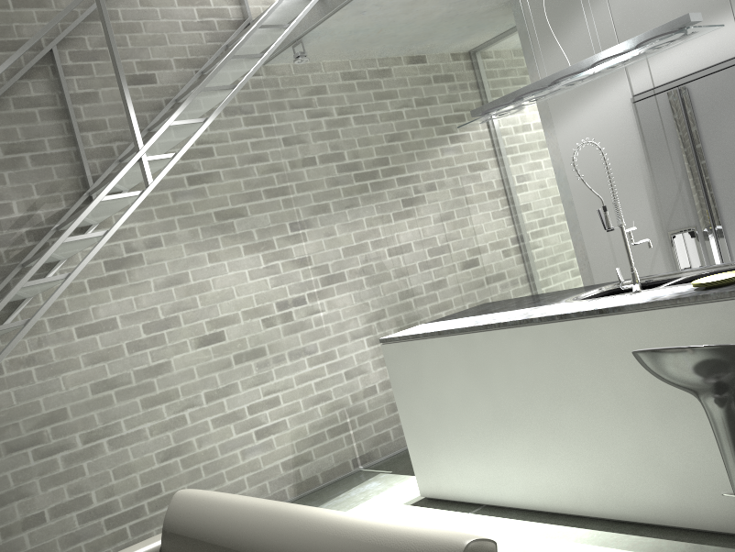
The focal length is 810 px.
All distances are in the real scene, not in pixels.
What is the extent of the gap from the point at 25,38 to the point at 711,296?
13.5 ft

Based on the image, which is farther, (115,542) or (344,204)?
(344,204)

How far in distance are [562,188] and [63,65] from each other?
3437 mm

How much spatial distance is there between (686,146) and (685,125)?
13 centimetres

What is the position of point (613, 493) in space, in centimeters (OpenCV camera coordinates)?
(110, 97, 362)

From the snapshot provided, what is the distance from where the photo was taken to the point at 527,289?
7.13 meters

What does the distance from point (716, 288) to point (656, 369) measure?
0.75m

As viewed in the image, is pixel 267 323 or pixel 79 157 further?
pixel 267 323

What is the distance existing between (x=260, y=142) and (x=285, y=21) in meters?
0.85

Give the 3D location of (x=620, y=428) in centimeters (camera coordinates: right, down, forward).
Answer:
(110, 66, 351)

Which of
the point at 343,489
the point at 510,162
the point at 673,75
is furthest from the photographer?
the point at 510,162

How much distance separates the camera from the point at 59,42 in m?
5.00

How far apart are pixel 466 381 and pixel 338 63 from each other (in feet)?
10.1

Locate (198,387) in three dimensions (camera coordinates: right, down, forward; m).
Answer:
(-1.09, 0.72, 5.23)

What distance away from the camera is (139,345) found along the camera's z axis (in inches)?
199

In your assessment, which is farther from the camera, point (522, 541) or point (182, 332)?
point (182, 332)

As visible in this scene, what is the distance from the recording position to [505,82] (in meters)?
6.88

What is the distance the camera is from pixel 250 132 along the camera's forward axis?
573cm

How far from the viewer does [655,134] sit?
5.14m

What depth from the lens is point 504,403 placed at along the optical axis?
4.04 meters

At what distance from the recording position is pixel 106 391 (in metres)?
4.89

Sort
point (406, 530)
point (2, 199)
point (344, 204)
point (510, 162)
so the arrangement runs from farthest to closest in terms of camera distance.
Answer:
1. point (510, 162)
2. point (344, 204)
3. point (2, 199)
4. point (406, 530)

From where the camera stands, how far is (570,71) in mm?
4090
